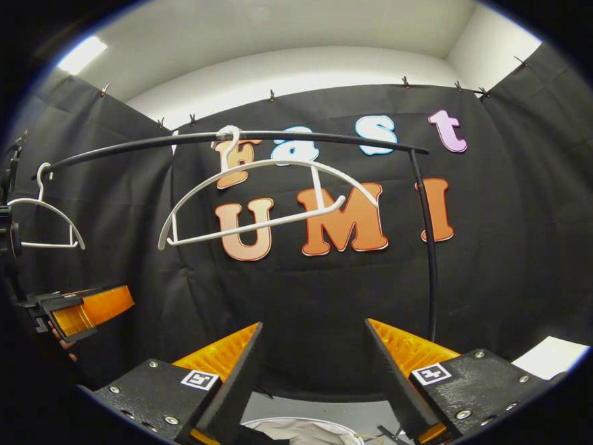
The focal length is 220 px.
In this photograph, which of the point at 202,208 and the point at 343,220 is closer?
the point at 343,220

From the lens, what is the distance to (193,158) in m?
1.136

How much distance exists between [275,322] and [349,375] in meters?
0.460

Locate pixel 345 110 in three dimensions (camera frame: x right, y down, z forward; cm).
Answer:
(23.8, -64.2, 93.9)

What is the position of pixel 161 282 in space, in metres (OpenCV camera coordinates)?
(-0.675, 0.333, 0.887)

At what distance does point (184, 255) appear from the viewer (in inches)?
39.76

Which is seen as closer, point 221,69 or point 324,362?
point 324,362

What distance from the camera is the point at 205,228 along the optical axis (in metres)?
1.086

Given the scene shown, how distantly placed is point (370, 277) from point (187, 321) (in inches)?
35.58

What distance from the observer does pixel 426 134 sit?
798 millimetres

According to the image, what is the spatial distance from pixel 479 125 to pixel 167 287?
1.851 m

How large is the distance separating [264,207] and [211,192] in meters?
0.359

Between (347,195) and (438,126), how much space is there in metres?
0.610

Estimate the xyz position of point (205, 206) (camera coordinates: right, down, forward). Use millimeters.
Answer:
(-498, -98, 1104)

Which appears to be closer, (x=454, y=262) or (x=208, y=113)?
(x=454, y=262)

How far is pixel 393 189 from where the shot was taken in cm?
82.2

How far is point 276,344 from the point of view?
85.8cm

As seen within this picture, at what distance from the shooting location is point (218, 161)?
3.659 ft

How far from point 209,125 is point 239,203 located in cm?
66.8

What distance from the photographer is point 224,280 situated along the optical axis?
3.199ft

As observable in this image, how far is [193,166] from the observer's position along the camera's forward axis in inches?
44.34
